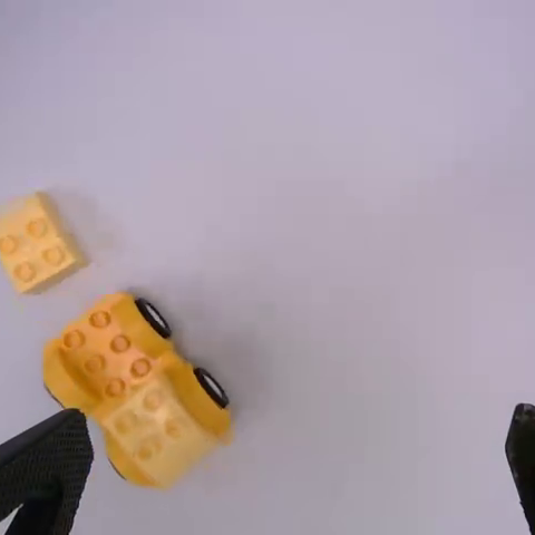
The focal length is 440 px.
1. Would a robot that believes the light yellow block @ [37, 251] is further left than the black wheel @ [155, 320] in this view be mistaken?
No
2. After turning the image 90 degrees clockwise, is the black wheel below or above the light yellow block @ [37, 251]?
Below
